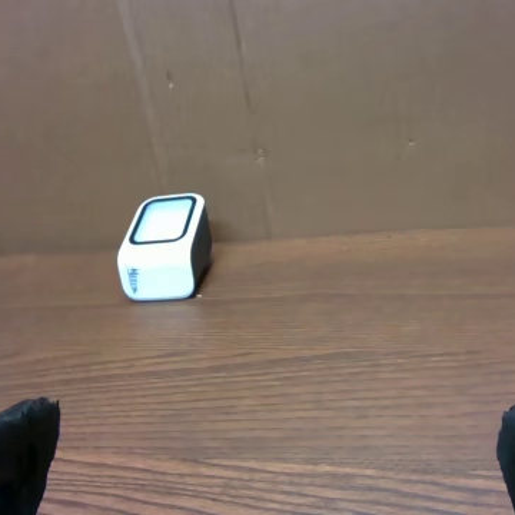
Question: The scanner, left or right of the fingertips, and how much, in cm? Round it. Digits only. Count right as positive.
Answer: -13

Question: Robot self-check: advance 20 cm in gripper direction; still short of the scanner? Write 1 for yes and 0 for no.
Answer: 1

